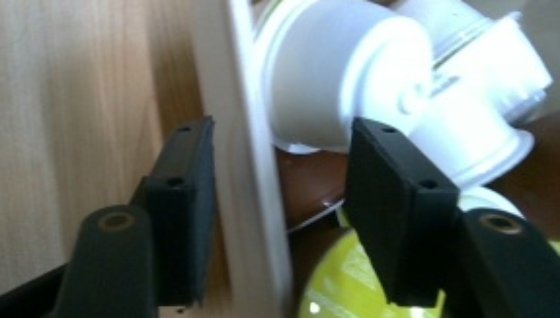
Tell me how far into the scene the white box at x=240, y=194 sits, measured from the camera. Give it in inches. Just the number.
4.4
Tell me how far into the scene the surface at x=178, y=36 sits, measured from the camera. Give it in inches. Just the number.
6.2
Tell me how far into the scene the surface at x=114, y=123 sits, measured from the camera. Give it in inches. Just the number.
5.3
